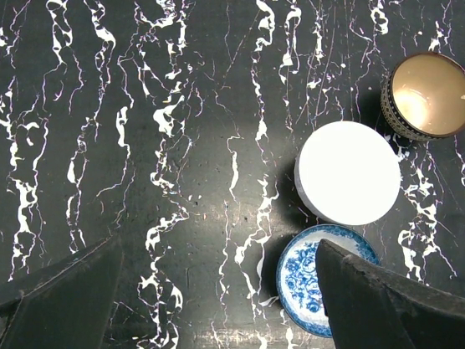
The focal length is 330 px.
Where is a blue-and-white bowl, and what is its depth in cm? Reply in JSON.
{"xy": [300, 297], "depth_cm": 38.0}
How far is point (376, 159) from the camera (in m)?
0.364
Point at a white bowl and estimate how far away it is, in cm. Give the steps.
Position in the image: (347, 170)
Endpoints: (296, 164), (399, 181)
Size in the image = √((399 − 296)² + (181 − 164)²) = 104 px
Real size ≈ 11.9 cm
Distance from the camera = focal length × real size / size in the image = 330 × 11.9 / 104 = 37.8 cm
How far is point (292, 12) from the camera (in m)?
0.458
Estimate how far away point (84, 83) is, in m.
0.411
